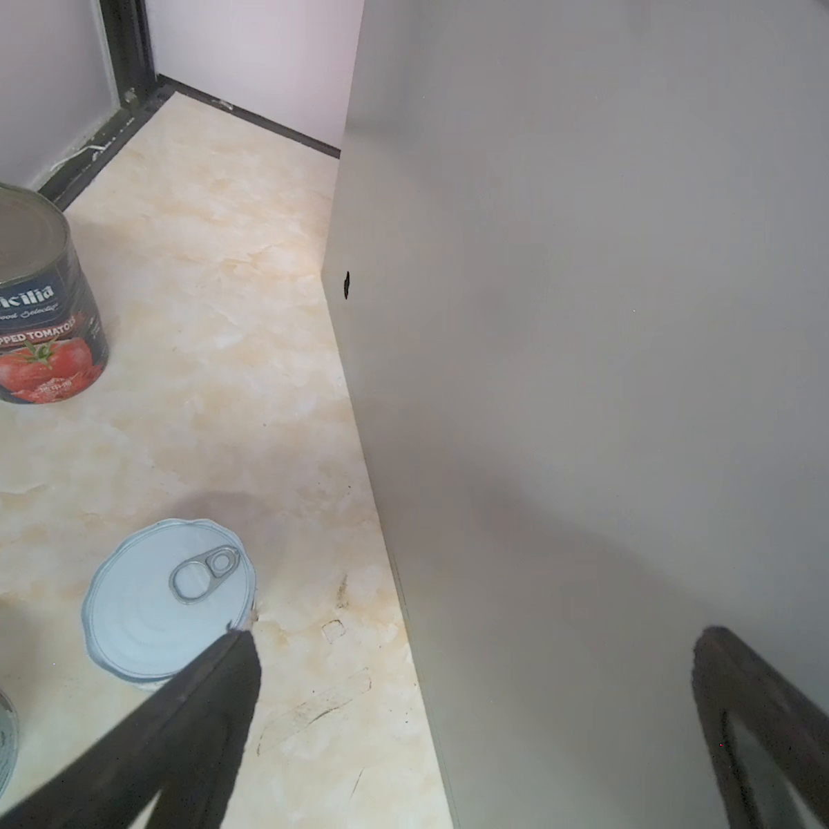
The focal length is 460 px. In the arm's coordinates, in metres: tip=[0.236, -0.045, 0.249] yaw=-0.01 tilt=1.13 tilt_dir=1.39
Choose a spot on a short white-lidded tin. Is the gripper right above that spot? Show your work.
Short white-lidded tin: pixel (168, 603)
Where the gripper would land: (330, 725)
Error right in the picture ≈ -0.092 m
Error up in the picture ≈ 0.044 m
Picture right, in the arm's axes = (cos(yaw), sin(yaw)) = (cos(-0.01), sin(-0.01)) = (1.000, -0.010)
Picture up, in the arm's axes = (-sin(yaw), cos(yaw)) = (0.010, 1.000)
Move = error right × picture right + error up × picture up = -0.092 × (1.000, -0.010) + 0.044 × (0.010, 1.000) = (-0.092, 0.045) m
Target = tip + move = (0.236, -0.045) + (-0.092, 0.045) = (0.144, 0.000) m
Distance to move = √((-0.092)² + 0.045²) = 0.102 m
Lined up (within 0.02 m)? 0.102 ≥ 0.02, so no
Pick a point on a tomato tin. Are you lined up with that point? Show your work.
Tomato tin: pixel (16, 301)
Where the gripper would land: (330, 725)
Error right in the picture ≈ -0.203 m
Error up in the picture ≈ 0.170 m
Picture right, in the arm's axes = (cos(yaw), sin(yaw)) = (cos(-0.01), sin(-0.01)) = (1.000, -0.010)
Picture up, in the arm's axes = (-sin(yaw), cos(yaw)) = (0.010, 1.000)
Move = error right × picture right + error up × picture up = -0.203 × (1.000, -0.010) + 0.170 × (0.010, 1.000) = (-0.201, 0.172) m
Target = tip + move = (0.236, -0.045) + (-0.201, 0.172) = (0.035, 0.127) m
Distance to move = √((-0.201)² + 0.172²) = 0.265 m
Lined up (within 0.02 m)? 0.265 ≥ 0.02, so no
